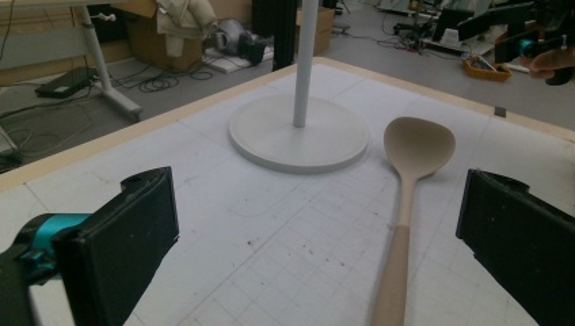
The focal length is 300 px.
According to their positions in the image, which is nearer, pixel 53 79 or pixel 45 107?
pixel 45 107

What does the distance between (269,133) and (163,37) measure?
2132 millimetres

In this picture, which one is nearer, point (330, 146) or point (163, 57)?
point (330, 146)

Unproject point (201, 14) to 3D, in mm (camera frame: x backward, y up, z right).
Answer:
(-2018, 1024, -596)

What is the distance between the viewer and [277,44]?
164.4 centimetres

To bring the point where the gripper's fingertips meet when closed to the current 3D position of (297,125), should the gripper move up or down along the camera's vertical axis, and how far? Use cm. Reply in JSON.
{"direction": "up", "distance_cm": 6.3}

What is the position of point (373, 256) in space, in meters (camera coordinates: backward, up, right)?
(-0.280, -0.088, 0.082)

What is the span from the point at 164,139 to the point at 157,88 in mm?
1854

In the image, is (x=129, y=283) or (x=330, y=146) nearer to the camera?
(x=129, y=283)

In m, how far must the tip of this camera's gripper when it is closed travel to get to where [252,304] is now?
0.167

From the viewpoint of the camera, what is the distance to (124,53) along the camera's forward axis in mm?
2406

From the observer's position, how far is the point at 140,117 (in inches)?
68.41

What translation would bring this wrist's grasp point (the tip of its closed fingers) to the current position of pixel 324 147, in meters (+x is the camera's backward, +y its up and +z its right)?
(-0.289, 0.029, 0.041)

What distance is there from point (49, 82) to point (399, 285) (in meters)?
2.592

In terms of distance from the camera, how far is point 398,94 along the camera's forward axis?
593 mm

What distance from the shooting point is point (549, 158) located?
17.31 inches

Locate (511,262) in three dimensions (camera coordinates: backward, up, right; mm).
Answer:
(-73, -25, 56)

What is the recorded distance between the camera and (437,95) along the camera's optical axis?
610mm

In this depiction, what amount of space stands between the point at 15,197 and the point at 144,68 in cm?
230.4

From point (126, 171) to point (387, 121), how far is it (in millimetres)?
399

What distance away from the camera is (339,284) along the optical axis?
0.837 ft

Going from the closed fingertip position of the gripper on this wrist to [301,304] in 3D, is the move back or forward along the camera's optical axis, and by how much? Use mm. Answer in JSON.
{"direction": "forward", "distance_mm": 125}

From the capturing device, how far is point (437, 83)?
2.424 m

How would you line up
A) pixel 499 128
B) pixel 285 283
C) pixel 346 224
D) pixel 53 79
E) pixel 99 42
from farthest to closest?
1. pixel 99 42
2. pixel 53 79
3. pixel 499 128
4. pixel 346 224
5. pixel 285 283

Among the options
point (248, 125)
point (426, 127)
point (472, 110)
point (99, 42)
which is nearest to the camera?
point (426, 127)

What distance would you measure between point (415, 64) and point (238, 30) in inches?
65.64

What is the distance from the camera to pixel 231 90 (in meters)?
0.560
